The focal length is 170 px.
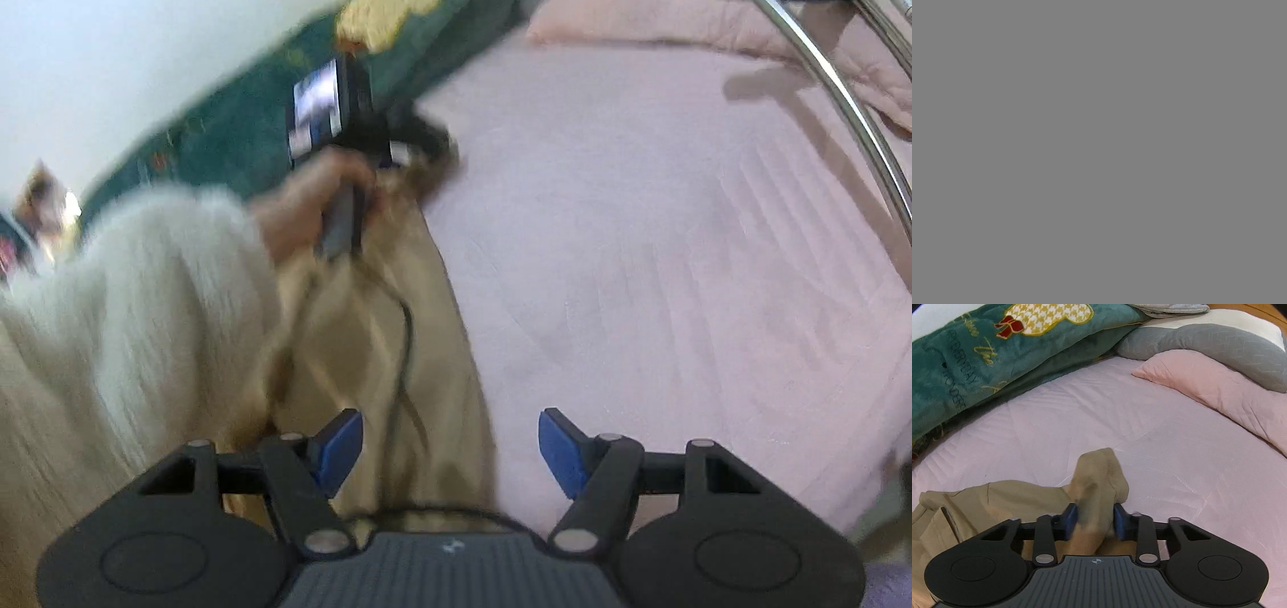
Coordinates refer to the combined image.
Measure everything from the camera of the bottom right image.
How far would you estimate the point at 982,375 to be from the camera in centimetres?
26.7

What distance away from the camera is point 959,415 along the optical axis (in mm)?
308

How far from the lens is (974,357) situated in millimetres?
242

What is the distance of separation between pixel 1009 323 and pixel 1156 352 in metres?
0.435

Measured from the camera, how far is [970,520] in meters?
0.145

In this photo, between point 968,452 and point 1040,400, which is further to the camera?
point 1040,400

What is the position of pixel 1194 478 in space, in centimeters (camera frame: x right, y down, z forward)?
(12.2, 2.1, 19.5)

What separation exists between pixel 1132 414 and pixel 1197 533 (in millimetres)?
259

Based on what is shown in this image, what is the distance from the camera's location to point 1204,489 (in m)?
0.183

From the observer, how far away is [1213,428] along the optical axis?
0.263 meters

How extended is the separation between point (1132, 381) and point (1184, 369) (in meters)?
0.140

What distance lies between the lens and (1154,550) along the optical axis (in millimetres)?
63

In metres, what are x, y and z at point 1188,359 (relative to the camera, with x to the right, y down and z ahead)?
(0.230, -0.260, 0.344)

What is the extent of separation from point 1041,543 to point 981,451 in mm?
273

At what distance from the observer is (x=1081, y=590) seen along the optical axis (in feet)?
0.145

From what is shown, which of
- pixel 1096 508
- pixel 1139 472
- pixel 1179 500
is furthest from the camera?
pixel 1139 472
